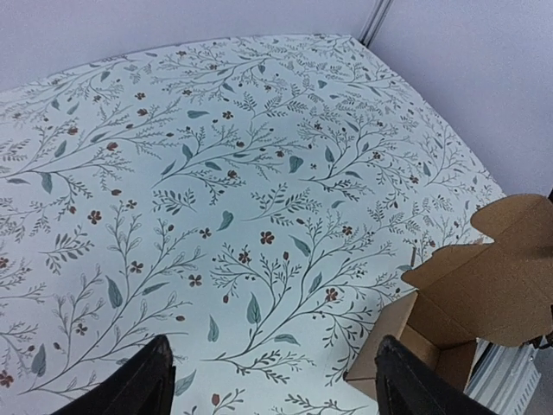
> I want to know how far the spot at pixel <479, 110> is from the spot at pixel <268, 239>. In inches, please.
23.8 in
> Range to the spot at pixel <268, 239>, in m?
0.329 m
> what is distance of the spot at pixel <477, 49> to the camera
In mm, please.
507 mm
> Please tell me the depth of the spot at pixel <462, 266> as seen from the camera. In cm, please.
21.2 cm
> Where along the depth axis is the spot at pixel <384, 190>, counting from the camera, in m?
0.417 m
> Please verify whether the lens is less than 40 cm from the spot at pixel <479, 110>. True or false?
false
